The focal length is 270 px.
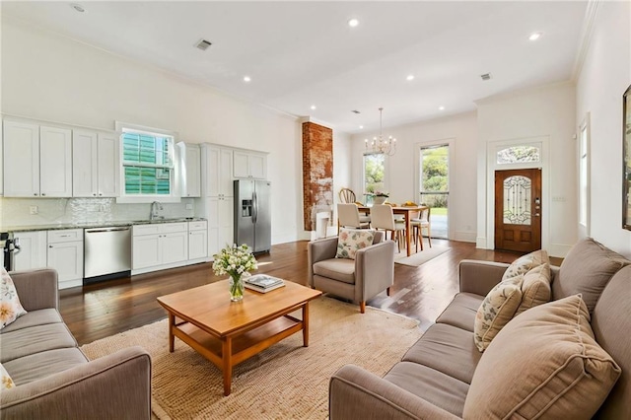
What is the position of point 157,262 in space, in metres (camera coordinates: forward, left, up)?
(4.38, 2.52, -0.84)

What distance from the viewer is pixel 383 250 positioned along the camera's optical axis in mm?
3043

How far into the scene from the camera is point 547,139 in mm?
5320

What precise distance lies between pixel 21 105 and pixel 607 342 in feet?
18.9

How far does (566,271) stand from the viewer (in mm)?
1537

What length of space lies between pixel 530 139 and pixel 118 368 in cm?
701

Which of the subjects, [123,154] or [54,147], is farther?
[123,154]

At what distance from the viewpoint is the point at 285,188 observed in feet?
23.8

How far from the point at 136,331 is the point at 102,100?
3.71 metres

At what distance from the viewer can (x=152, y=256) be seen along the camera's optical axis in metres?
4.32

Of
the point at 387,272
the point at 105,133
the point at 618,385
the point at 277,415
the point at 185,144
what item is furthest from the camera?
the point at 185,144

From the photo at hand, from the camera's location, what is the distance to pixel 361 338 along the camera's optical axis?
7.70ft

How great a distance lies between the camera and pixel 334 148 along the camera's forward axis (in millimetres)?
8750

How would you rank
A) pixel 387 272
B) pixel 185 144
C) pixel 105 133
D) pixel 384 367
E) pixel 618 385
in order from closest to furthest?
1. pixel 618 385
2. pixel 384 367
3. pixel 387 272
4. pixel 105 133
5. pixel 185 144

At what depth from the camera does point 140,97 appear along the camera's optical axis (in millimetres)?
4613

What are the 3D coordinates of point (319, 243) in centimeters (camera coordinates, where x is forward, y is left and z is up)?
(334, -5, -40)

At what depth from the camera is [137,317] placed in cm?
276

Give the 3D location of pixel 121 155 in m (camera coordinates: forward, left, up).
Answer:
(4.37, 3.08, 0.87)

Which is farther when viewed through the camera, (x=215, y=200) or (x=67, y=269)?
(x=215, y=200)

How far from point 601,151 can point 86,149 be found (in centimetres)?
646

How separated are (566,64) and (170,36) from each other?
6144 millimetres

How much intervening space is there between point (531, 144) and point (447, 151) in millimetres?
2111

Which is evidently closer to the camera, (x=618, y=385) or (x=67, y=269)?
(x=618, y=385)
